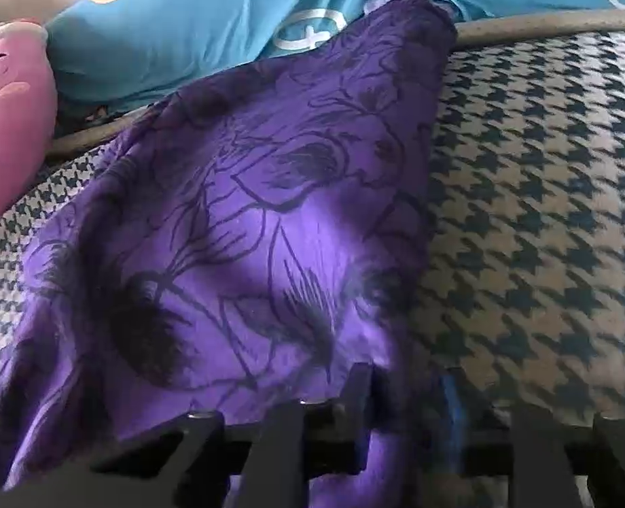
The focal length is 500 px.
**Estimate the distance from the camera to point (479, 290). A rough figure will do.**
About 0.20 m.

**what depth is point (501, 196) at
A rough figure will do.**
About 0.23 m.

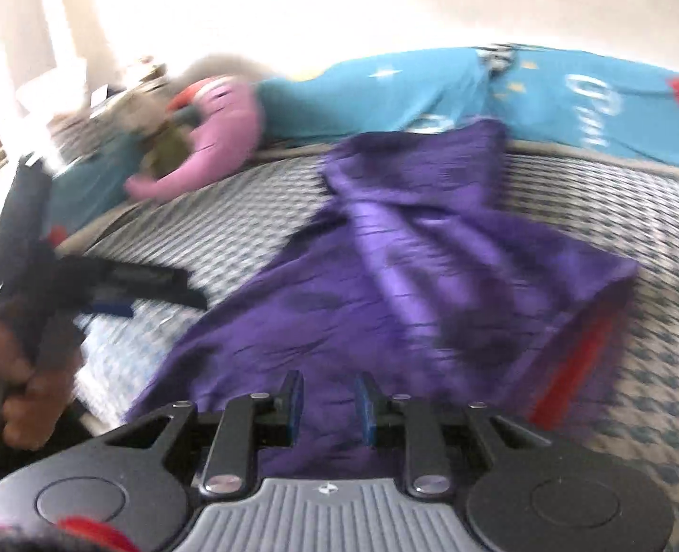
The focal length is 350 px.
**Estimate the distance from the camera to point (293, 299). A rough figure will do.**
About 0.30 m.

**what depth is point (471, 354) at
A rough figure will do.**
About 0.19 m.

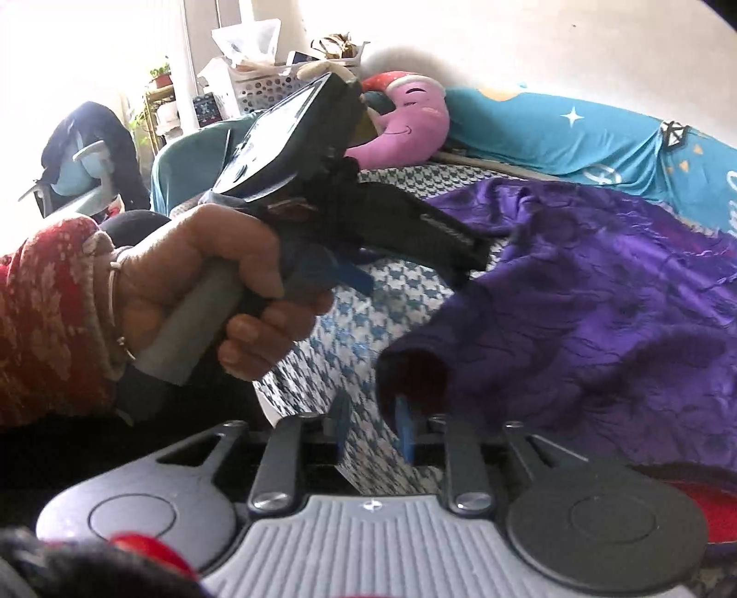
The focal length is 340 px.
**Estimate the distance from the camera to point (588, 103). A rough figure will do.**
About 0.46 m.

**what depth is point (380, 96) at
A rough figure will do.**
About 0.70 m.

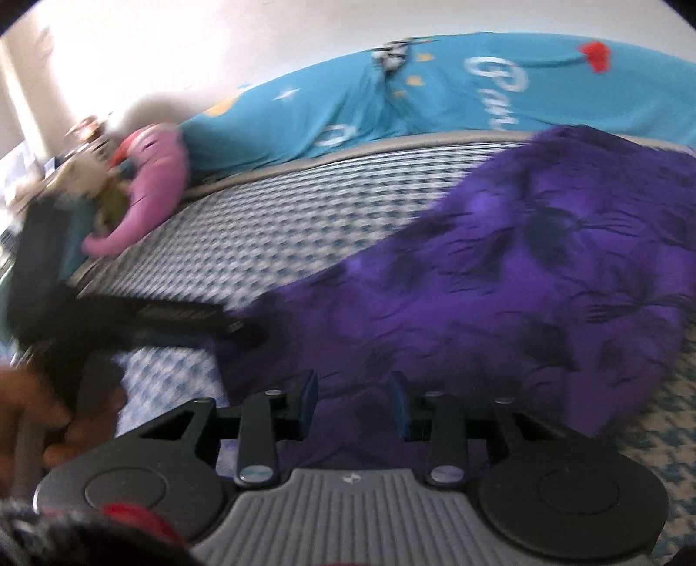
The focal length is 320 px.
**Estimate the distance from the camera to point (446, 347). A rough figure will do.**
About 0.20 m.

**what depth is point (577, 107) at
A rough figure will do.**
About 0.33 m.

